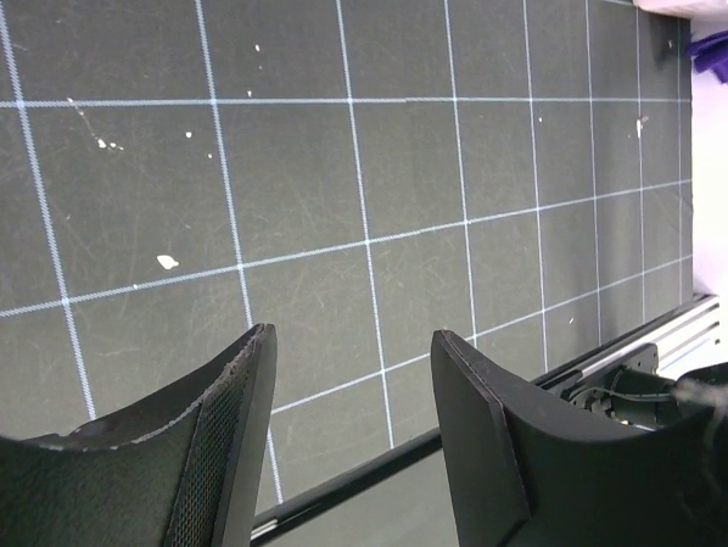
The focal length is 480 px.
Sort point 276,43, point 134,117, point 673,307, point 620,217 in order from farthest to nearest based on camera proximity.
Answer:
1. point 673,307
2. point 620,217
3. point 276,43
4. point 134,117

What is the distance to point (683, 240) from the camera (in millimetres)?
675

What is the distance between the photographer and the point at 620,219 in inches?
22.82

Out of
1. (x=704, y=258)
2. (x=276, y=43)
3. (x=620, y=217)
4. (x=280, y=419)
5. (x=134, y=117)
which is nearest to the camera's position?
(x=134, y=117)

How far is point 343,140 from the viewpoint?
1.185ft

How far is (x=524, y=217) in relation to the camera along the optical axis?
0.481 m

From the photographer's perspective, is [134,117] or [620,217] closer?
[134,117]

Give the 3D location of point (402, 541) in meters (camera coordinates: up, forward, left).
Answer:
(-0.237, 0.419, -0.034)

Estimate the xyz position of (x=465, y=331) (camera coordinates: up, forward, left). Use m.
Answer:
(-0.055, 0.447, -0.095)

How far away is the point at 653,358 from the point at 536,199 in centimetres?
31.7

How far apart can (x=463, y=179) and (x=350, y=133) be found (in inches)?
4.84

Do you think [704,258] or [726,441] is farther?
[704,258]

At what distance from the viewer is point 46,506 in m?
0.046

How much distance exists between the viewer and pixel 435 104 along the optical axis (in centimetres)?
40.7

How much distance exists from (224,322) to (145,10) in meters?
0.196

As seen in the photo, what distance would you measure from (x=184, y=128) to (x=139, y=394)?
0.168 meters

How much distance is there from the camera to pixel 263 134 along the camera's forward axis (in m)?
0.327

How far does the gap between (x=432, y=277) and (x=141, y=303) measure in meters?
0.235

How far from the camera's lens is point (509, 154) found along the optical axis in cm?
46.3

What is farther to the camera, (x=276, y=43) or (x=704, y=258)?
(x=704, y=258)

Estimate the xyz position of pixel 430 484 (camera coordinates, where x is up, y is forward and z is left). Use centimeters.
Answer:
(-19.2, 43.3, -6.1)

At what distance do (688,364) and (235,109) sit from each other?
0.738 metres

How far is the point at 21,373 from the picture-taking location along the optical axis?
0.261 meters
